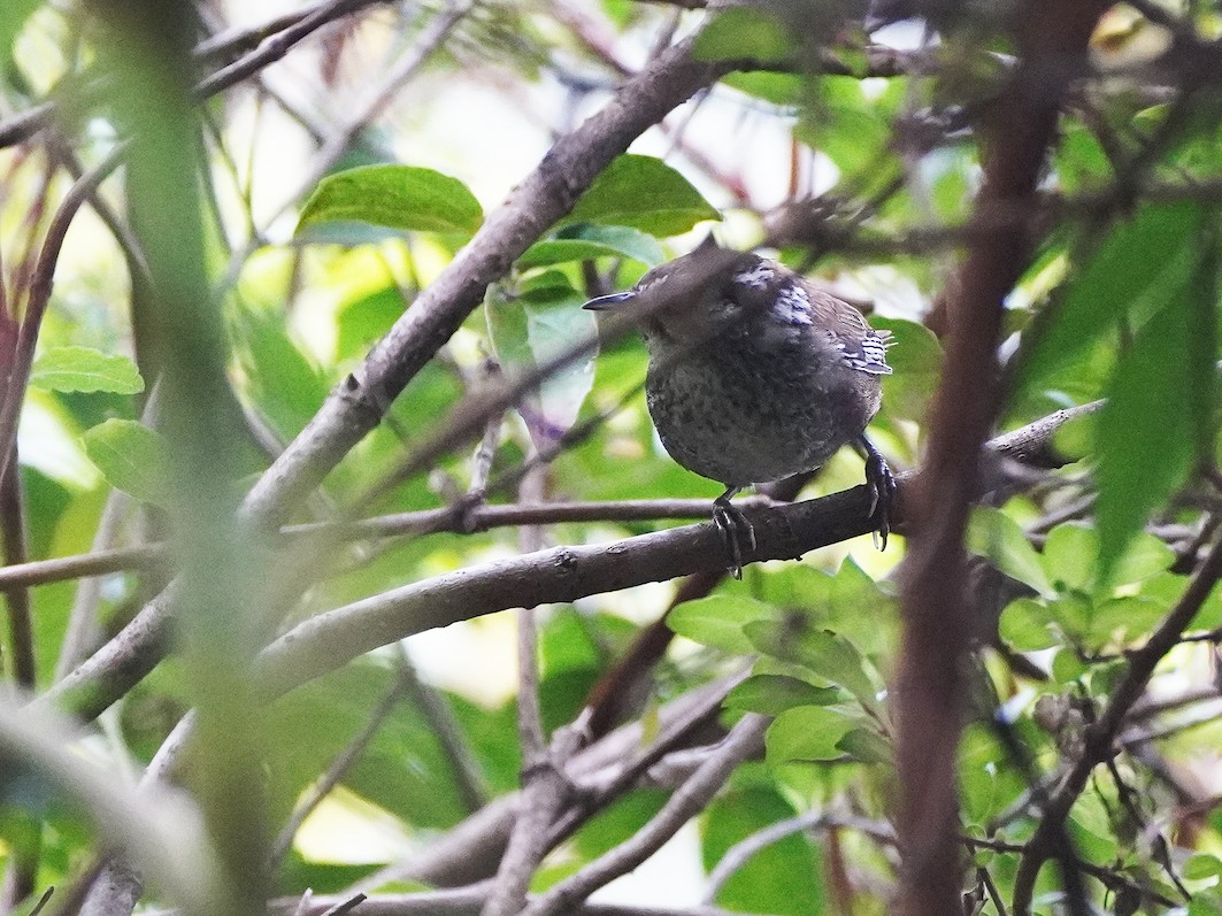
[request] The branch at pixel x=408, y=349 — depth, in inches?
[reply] 18.9 in
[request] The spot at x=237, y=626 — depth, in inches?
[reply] 11.2 in
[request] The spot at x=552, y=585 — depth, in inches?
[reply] 17.4 in
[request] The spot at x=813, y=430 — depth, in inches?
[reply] 24.1 in
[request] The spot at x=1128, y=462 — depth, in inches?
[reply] 12.2 in
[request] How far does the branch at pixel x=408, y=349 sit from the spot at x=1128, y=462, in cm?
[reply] 21.7 cm
